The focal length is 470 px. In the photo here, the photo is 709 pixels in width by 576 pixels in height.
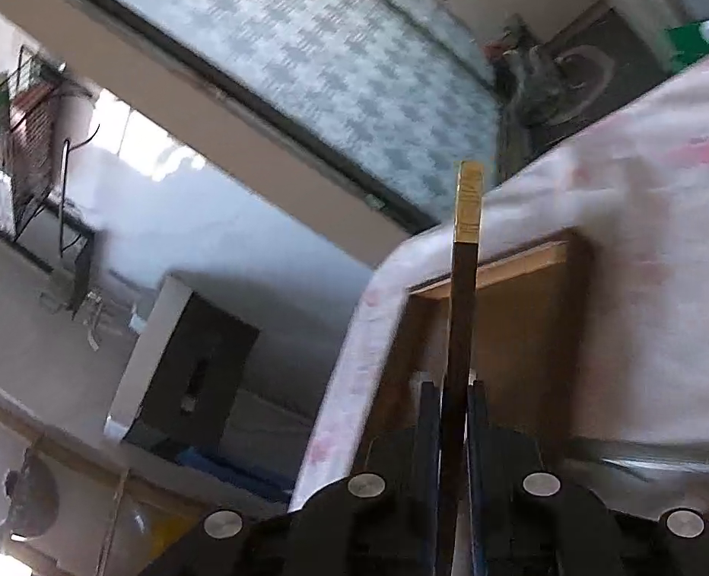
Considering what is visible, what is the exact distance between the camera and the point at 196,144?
2.372 ft

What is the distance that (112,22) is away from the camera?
72.8cm

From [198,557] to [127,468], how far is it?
1.31 metres

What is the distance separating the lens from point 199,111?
75.3cm

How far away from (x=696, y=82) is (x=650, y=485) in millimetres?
273

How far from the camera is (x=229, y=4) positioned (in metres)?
0.97

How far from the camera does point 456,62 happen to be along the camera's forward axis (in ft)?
5.16

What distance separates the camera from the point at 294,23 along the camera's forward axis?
1091 mm

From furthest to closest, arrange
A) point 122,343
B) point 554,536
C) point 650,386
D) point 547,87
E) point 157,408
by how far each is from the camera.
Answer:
point 547,87 > point 122,343 > point 157,408 > point 650,386 > point 554,536

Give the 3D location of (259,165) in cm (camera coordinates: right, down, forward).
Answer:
(-17.0, -20.8, 78.5)

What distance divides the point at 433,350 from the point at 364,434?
0.284 feet

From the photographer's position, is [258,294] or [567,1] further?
[567,1]

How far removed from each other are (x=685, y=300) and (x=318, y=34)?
120.1cm

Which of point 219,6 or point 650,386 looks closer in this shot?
point 650,386

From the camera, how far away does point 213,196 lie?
0.79 metres

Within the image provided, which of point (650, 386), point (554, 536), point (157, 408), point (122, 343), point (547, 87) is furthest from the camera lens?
point (547, 87)

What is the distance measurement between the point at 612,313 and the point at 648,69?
1.36 m

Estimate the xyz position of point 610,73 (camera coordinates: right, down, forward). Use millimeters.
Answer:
(850, -748, 1306)

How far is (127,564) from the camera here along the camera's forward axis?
1079 mm

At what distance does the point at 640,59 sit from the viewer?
3.899ft

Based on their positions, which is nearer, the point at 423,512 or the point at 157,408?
the point at 423,512

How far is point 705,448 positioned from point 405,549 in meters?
0.16

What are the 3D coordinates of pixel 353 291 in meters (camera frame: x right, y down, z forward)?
(-0.002, 0.007, 0.904)
